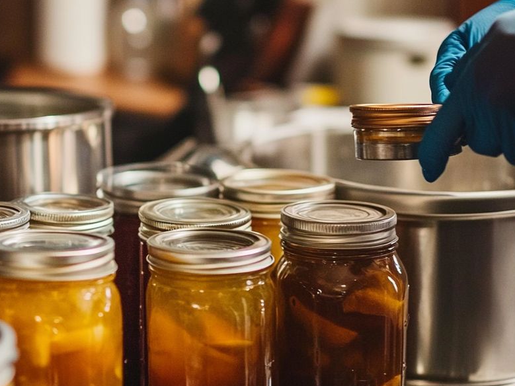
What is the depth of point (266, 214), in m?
0.994
